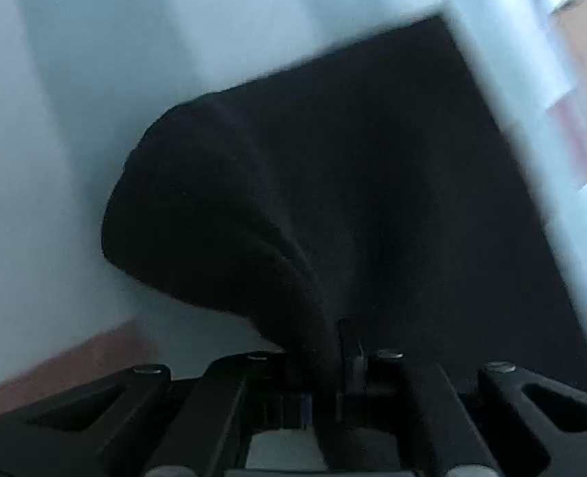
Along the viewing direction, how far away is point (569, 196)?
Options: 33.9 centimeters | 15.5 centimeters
33.9 centimeters
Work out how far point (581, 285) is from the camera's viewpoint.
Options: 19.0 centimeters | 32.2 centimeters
32.2 centimeters
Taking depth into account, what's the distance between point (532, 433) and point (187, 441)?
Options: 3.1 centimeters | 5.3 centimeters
5.3 centimeters
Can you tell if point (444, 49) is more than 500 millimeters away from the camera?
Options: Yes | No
No
